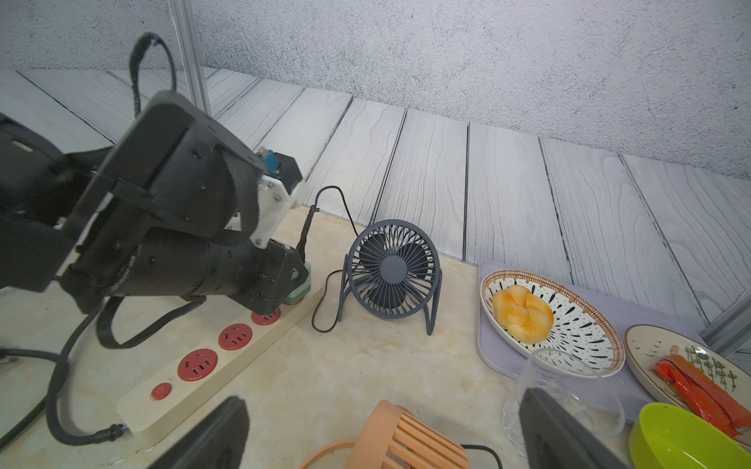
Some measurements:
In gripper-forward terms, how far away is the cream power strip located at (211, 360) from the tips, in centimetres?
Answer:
Approx. 14.5 cm
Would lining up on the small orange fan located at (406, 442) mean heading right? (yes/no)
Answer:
Yes
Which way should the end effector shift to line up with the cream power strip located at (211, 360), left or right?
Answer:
Left
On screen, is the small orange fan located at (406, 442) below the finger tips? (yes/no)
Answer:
Yes
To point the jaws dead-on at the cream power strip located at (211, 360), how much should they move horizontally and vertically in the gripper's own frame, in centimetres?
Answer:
Left by 17.9 cm, then down by 14.3 cm
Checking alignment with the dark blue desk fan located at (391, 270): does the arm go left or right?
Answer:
Right
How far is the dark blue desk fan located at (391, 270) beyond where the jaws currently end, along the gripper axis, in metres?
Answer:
Approx. 0.244 m
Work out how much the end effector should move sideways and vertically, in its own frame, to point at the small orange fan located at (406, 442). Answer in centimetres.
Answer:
Right by 2.0 cm, then down by 7.5 cm
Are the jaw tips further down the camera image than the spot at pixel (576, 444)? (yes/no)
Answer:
No
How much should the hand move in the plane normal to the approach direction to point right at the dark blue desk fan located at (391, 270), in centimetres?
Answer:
Right by 2.4 cm, then down by 9.3 cm
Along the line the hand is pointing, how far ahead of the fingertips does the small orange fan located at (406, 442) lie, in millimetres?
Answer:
Approx. 29 mm
